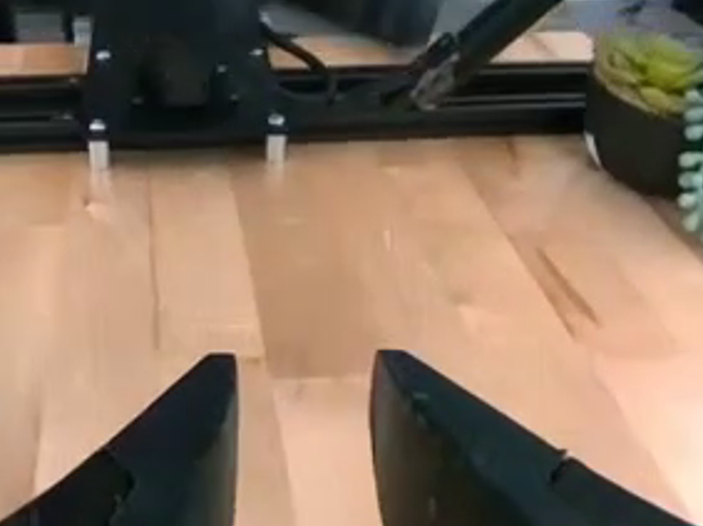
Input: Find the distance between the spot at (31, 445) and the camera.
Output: 29.1cm
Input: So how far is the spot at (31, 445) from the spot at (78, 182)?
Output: 19.2cm
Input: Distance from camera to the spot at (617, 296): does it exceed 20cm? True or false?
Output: True
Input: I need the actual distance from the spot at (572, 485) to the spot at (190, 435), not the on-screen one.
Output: 3.5cm
